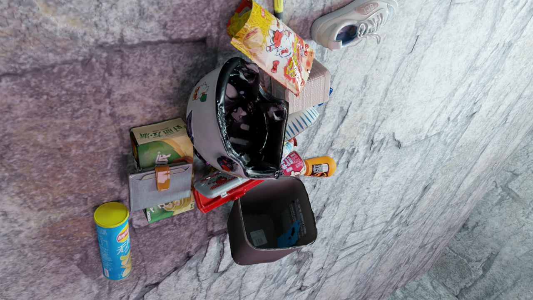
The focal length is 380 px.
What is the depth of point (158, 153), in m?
0.810
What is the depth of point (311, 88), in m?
0.840
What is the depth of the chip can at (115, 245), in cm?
89.2
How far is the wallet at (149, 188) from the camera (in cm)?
79.1
